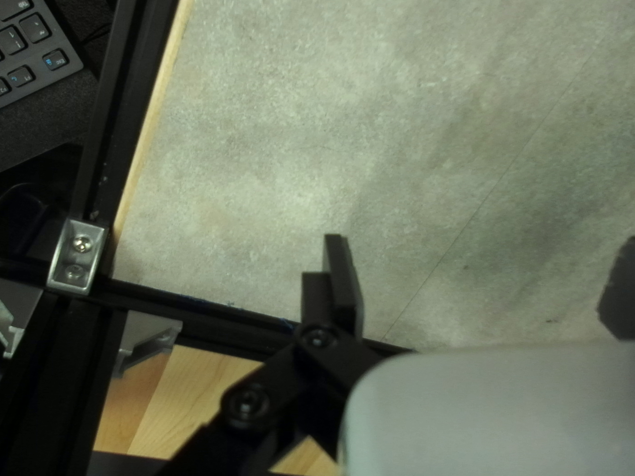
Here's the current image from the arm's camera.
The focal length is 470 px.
- Quick one: depth of the worktop at x=284, y=176? Reply in plain English.
- It's 0.227 meters away.
- Please determine how far apart the worktop at x=284, y=176 and point x=422, y=136 are. Reply in plain English.
- ~0.068 meters
- Which one is closer to the lens, point x=577, y=404 or point x=172, y=265, in this image? Reply in plain English.
- That would be point x=577, y=404.
- How much more remote from the camera is point x=341, y=68 than point x=599, y=359? Reply in plain English.
- Just about 0.121 meters.
- Does point x=507, y=306 sit beyond the 0.42 meters mark from the camera? (yes/no)
- no
- Report the depth value at point x=192, y=362. Reply in plain English.
- Somewhere near 0.289 meters.
- Is point x=422, y=136 at less than 0.11 meters from the camera? (yes/no)
- no
- what's the real distance point x=192, y=362 to point x=507, y=306
Reply in plain English.
- About 0.202 meters apart.
